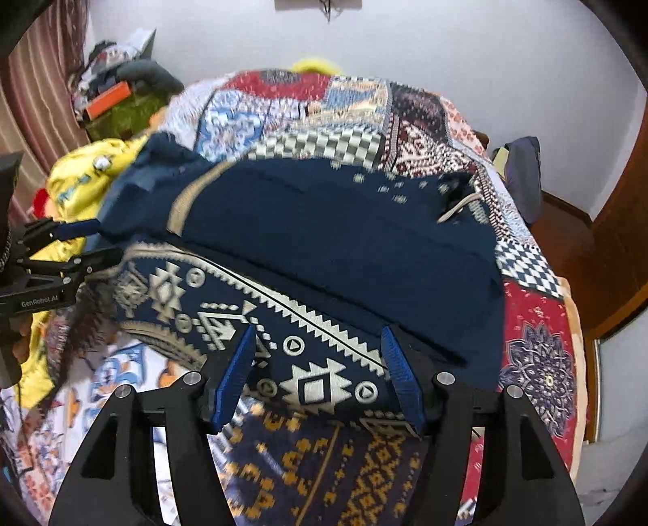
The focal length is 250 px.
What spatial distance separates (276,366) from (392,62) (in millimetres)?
1329

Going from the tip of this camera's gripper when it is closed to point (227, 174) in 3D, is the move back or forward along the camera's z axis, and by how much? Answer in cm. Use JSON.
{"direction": "forward", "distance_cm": 2.6}

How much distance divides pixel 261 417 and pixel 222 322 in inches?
2.63

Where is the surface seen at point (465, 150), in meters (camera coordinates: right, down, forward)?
(0.300, -0.235, 0.394)

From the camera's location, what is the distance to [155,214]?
0.16 metres

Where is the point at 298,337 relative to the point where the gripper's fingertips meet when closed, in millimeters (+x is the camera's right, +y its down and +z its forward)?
(-11, 2, 4)

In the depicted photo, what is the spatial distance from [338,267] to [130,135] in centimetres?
127.1

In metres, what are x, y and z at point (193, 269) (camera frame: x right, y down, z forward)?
(-0.078, 0.001, 0.146)

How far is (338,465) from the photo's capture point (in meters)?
0.12

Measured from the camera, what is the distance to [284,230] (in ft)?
0.47

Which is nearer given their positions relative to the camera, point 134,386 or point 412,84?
point 134,386

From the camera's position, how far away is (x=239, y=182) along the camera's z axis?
0.15 meters

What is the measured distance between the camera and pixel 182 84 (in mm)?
1100

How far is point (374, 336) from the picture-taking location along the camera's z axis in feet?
0.44

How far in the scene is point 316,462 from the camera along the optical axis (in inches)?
4.72

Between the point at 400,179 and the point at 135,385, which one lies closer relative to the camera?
the point at 135,385

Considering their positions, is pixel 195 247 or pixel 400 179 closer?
pixel 195 247

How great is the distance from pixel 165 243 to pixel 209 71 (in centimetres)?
151.9

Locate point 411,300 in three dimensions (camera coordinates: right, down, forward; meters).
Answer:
(0.054, 0.018, 0.133)

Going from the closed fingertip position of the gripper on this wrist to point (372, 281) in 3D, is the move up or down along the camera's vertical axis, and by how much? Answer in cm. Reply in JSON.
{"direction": "up", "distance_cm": 2.9}

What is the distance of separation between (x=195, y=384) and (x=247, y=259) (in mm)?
84

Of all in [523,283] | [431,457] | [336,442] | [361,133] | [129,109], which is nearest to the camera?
[431,457]

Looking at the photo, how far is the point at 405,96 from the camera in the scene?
0.40 meters

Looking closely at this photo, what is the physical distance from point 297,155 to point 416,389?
334 mm

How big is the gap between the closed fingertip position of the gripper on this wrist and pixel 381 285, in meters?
0.04

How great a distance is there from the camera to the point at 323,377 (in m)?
0.13

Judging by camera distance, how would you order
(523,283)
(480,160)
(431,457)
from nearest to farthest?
(431,457)
(523,283)
(480,160)
